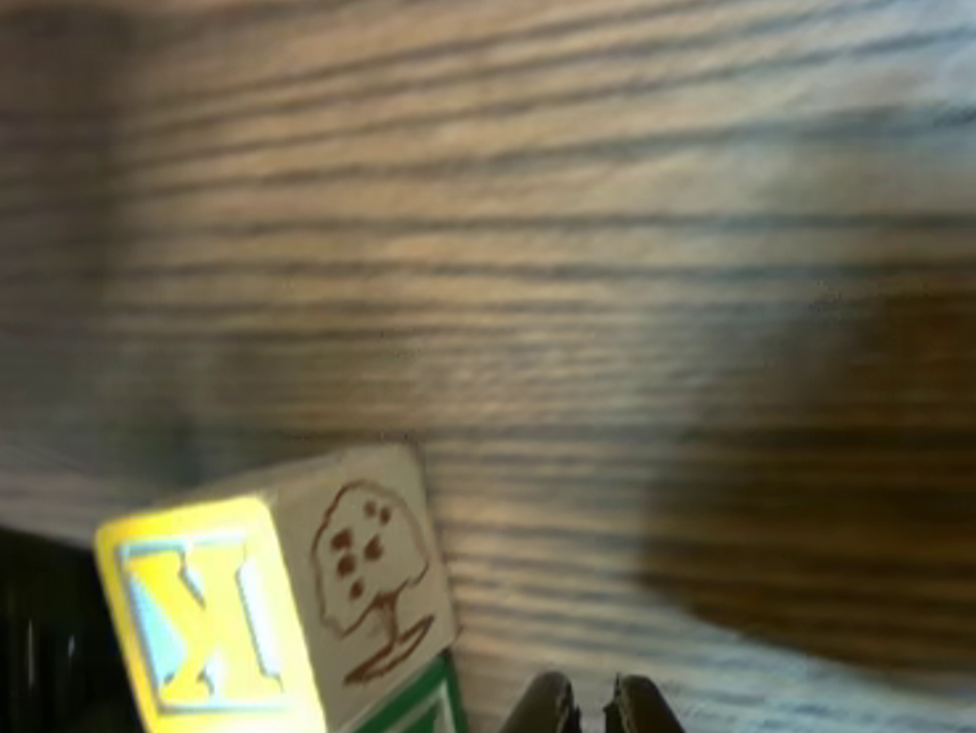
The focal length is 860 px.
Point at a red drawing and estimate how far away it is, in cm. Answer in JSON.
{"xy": [368, 543], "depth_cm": 10.9}
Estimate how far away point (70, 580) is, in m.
0.108
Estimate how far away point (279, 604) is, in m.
0.097
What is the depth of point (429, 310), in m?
0.118
